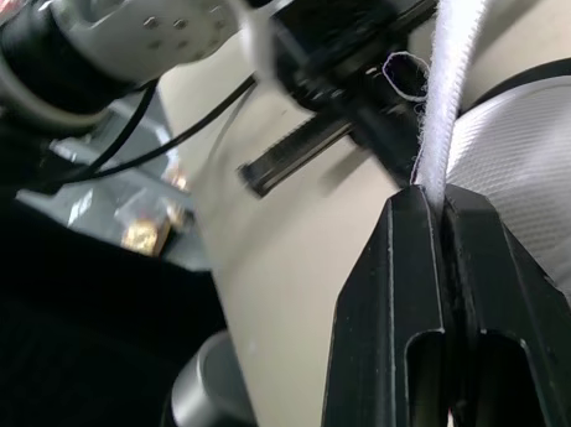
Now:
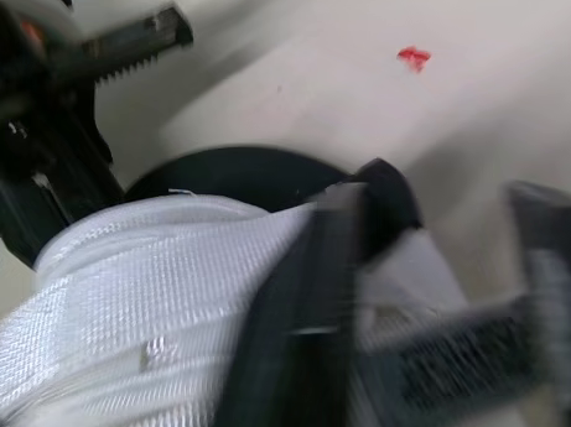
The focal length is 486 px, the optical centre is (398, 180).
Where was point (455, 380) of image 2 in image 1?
moved
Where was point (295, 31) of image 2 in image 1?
out of view
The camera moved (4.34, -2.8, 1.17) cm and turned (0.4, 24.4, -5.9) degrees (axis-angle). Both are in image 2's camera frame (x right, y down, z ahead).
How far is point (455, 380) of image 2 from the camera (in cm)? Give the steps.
Match in image 1: it moved, so can't triangulate
Depth by eye ~ 8.4 cm
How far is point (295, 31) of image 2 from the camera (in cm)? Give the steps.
Match in image 1: out of view, so can't triangulate
Depth by eye ~ 22.9 cm
